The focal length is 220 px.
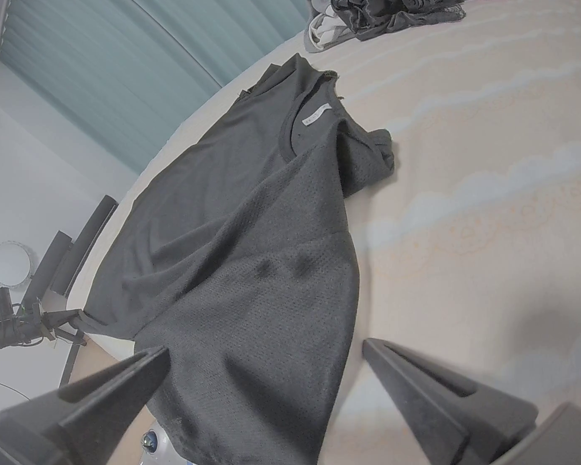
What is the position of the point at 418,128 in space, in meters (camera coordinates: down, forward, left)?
(-0.066, 0.123, -0.083)

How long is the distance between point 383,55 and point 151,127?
2.332 m

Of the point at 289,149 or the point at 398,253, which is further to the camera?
the point at 289,149

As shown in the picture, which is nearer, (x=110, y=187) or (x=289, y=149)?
(x=289, y=149)

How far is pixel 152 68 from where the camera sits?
51.49 inches

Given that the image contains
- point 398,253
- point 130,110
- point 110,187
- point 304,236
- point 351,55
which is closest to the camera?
point 398,253

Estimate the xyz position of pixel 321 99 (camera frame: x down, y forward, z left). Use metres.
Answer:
(-0.142, 0.213, -0.036)

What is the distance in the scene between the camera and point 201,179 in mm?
283

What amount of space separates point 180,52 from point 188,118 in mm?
581

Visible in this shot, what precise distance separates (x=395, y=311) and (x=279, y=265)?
0.060m

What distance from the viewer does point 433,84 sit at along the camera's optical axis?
13.7 cm

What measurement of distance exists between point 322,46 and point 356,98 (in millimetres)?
298

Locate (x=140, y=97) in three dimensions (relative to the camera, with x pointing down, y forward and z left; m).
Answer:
(-1.262, 1.500, 1.320)

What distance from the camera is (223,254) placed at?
13.1 centimetres

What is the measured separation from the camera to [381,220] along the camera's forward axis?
10.5cm

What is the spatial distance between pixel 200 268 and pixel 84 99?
2.682 metres

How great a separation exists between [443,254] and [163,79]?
214.8cm

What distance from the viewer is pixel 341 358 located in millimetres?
79

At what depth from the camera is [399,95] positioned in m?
0.151

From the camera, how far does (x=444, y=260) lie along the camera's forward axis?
7.8 centimetres

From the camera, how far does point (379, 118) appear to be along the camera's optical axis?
0.150 meters

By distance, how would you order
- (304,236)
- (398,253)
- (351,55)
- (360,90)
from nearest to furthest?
(398,253) → (304,236) → (360,90) → (351,55)

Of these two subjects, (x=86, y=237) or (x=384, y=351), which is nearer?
(x=384, y=351)
